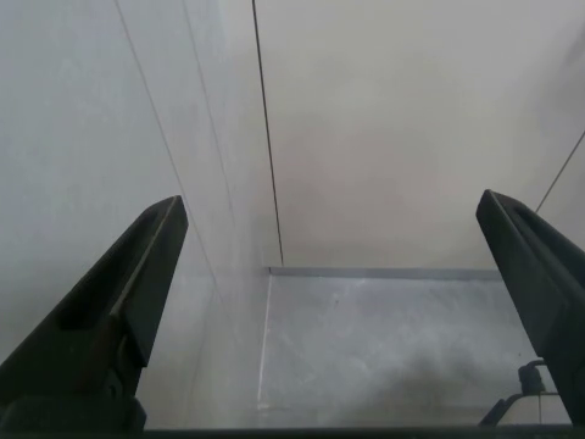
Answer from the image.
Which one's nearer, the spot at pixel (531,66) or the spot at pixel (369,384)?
the spot at pixel (531,66)

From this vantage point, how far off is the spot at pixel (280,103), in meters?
0.461 metres

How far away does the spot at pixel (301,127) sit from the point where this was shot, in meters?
0.489 metres

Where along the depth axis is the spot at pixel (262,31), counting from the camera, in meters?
0.394 metres

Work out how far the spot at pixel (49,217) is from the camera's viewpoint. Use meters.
0.148 metres

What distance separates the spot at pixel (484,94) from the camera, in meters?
0.444 metres

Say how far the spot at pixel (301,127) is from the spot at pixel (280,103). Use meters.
0.043 metres

